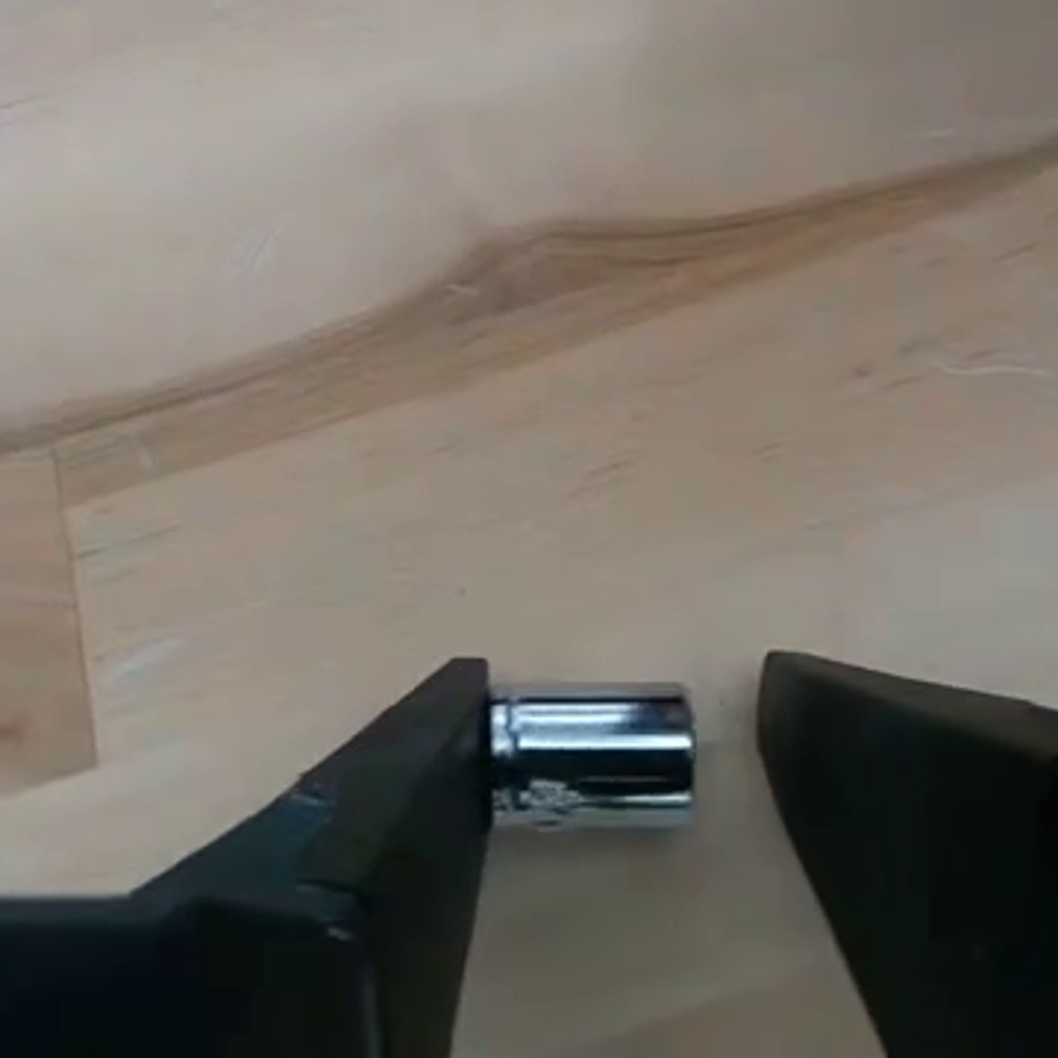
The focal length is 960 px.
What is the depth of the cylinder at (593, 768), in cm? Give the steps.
Actual size ~ 1.5 cm
Edges: (593, 686), (593, 827)
Size in pixels = 827 - 686 = 141 px
Distance from the camera = focal length * actual size / size in pixels = 960 * 1.5 / 141 = 10.2 cm
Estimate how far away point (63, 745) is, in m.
0.11
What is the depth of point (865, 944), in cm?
8.0
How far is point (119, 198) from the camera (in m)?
0.13
